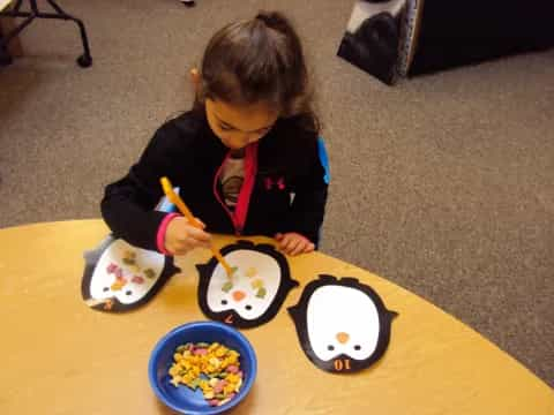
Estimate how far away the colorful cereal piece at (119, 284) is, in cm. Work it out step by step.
Edge pixels: (123, 279), (113, 290)
Real size ≈ 2.1 cm
Size in the image = √((123 − 113)² + (290 − 279)²) = 15 px
Focal length ≈ 550 px
Depth = focal length × real size ÷ size in the image = 550 × 2.1 ÷ 15 = 77.0 cm
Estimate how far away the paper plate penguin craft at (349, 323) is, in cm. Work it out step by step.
Edge pixels: (288, 312), (397, 312)
Real size ≈ 14.3 cm
Size in the image = 397 − 288 = 109 px
Depth = focal length × real size ÷ size in the image = 550 × 14.3 ÷ 109 = 72.2 cm
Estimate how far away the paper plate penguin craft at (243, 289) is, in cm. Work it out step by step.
Edge pixels: (197, 284), (298, 284)
Real size ≈ 13.8 cm
Size in the image = 298 − 197 = 101 px
Depth = focal length × real size ÷ size in the image = 550 × 13.8 ÷ 101 = 75.1 cm
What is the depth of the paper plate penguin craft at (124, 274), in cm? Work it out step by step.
Edge pixels: (83, 270), (179, 270)
Real size ≈ 13.3 cm
Size in the image = 179 − 83 = 96 px
Depth = focal length × real size ÷ size in the image = 550 × 13.3 ÷ 96 = 76.2 cm
